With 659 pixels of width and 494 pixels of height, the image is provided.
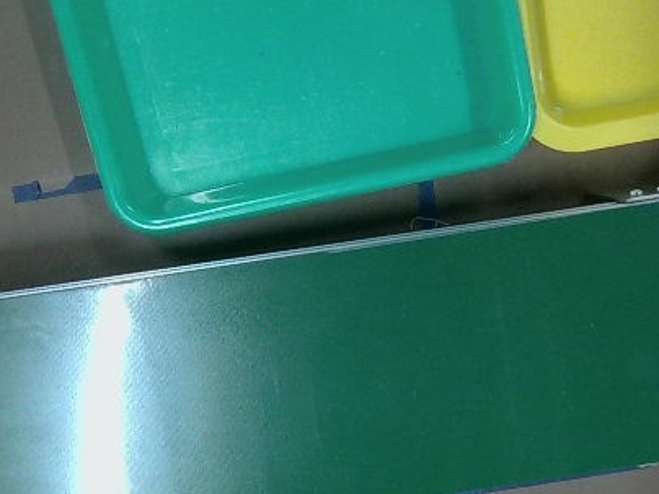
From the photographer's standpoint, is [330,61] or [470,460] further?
[330,61]

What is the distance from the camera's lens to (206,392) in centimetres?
42.2

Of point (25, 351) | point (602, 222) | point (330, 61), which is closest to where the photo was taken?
point (602, 222)

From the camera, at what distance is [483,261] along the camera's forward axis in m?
0.400

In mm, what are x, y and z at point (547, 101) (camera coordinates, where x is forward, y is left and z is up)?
(439, -127, 85)

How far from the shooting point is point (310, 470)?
42.4cm

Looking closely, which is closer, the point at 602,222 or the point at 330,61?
the point at 602,222

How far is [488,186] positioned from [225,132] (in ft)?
0.530

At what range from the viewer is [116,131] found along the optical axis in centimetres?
46.0

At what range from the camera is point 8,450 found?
0.434 metres

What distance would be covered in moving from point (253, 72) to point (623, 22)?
0.219 metres

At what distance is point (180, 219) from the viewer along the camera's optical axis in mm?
454

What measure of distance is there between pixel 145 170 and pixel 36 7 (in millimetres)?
110

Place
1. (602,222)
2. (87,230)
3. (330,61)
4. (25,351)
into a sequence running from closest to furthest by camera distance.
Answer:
(602,222), (25,351), (330,61), (87,230)

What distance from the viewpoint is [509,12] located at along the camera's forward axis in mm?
416

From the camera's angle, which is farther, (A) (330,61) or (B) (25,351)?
(A) (330,61)

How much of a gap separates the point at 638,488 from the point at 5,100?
468 millimetres

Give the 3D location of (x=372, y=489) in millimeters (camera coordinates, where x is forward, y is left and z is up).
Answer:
(422, -24, -138)

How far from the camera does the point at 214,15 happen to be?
45.7 centimetres

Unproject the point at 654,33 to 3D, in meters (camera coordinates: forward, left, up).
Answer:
(0.439, -0.191, 0.126)

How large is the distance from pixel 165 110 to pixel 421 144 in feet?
0.502

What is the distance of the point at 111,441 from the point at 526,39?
1.049 ft

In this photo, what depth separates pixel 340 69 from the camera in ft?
1.492
